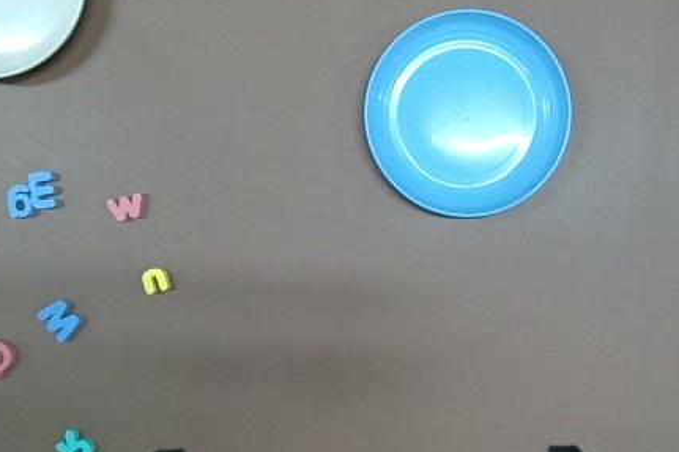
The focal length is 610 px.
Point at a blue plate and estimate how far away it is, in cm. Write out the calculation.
Position in the image: (467, 98)
Edge pixels: (394, 186), (541, 39)
Span in pixels = sqrt((541 - 394)^2 + (186 - 39)^2) = 208 px
True span: about 19.9 cm
Distance = focal length * true span / span in pixels = 610 * 19.9 / 208 = 58.4 cm
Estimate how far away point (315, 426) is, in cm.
61.8
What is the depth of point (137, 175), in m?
0.61
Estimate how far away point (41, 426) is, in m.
0.62
